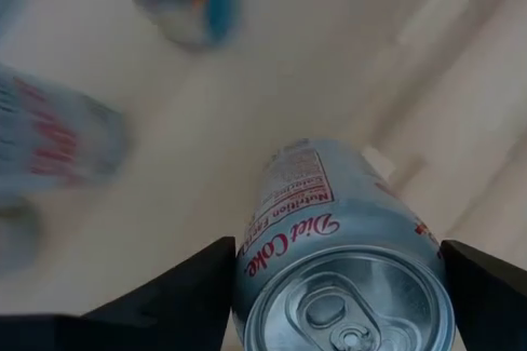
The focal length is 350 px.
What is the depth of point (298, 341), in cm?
9.2
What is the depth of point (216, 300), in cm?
8.5
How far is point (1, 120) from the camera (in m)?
0.125
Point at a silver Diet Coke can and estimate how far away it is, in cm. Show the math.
Position in the image: (346, 319)
Edge pixels: (238, 264), (443, 264)
Size in the image = 443 - 238 = 205 px
Real size ≈ 5.5 cm
Depth = focal length * real size / size in the image = 350 * 5.5 / 205 = 9.4 cm
